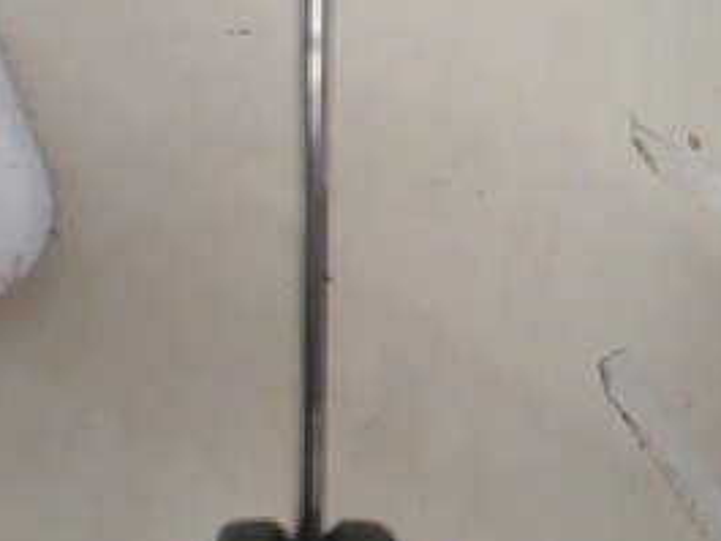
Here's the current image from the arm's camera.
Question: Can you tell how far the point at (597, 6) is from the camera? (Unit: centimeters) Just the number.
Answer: 47.3

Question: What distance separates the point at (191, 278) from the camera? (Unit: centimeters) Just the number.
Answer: 30.7

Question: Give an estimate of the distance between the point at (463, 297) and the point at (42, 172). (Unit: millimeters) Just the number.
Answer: 127

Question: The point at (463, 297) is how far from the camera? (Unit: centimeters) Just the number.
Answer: 36.2

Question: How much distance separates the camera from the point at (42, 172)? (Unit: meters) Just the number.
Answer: 0.284

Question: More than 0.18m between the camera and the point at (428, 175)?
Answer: Yes.

